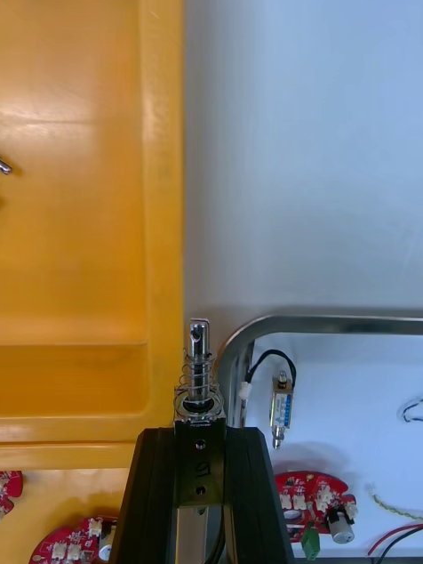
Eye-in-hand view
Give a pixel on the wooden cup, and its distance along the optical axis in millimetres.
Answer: I'd need a view that shows the wooden cup, and this one doesn't.
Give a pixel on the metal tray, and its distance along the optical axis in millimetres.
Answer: x=336, y=325, 207 mm
